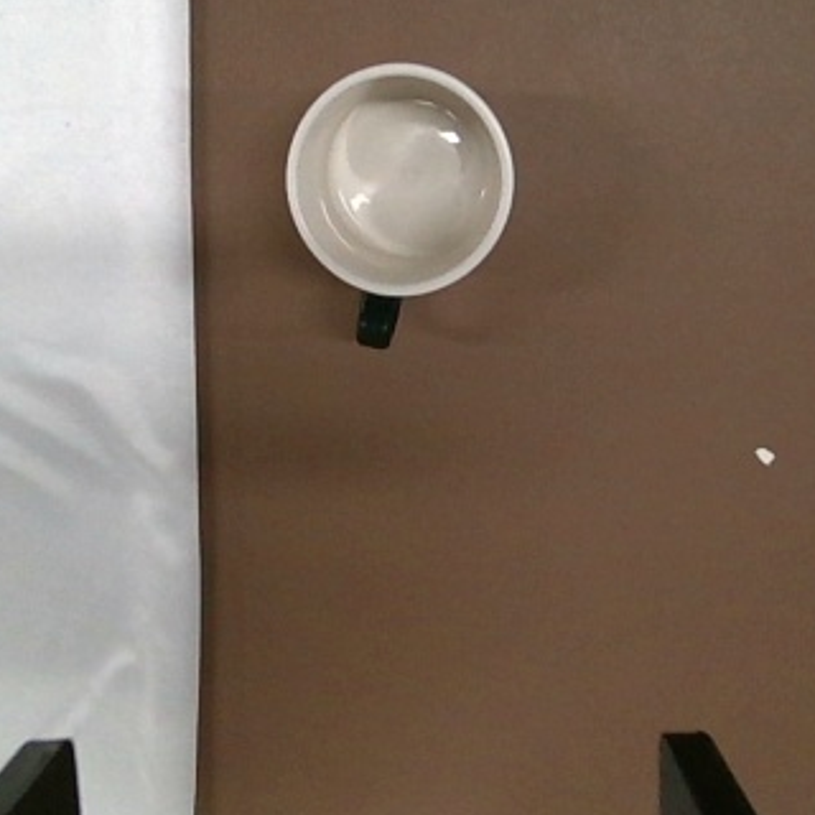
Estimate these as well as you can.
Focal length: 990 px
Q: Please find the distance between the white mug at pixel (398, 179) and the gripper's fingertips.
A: 37 centimeters.
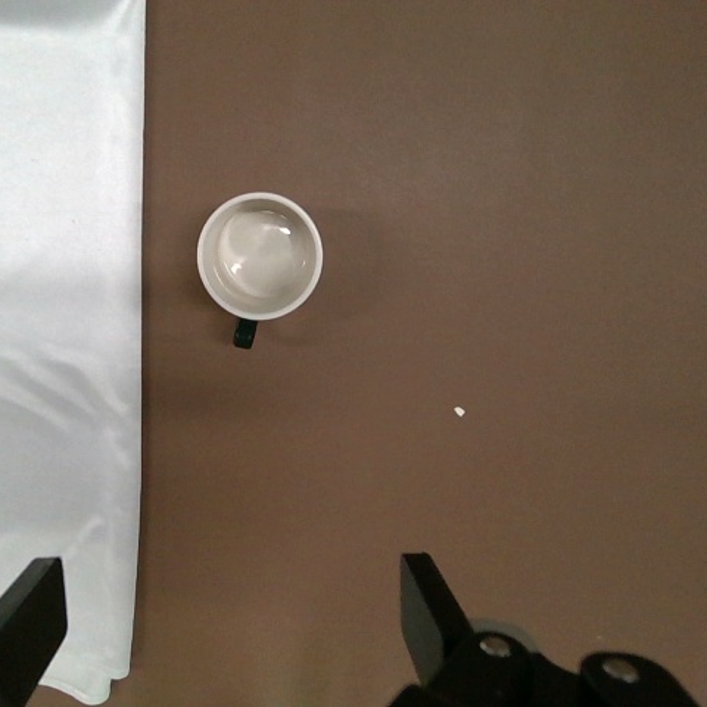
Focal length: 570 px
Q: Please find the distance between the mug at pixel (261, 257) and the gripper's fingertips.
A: 38 centimeters.
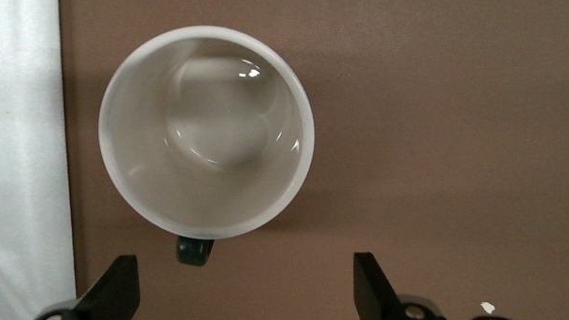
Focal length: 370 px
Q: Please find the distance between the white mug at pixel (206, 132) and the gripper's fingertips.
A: 10 centimeters.
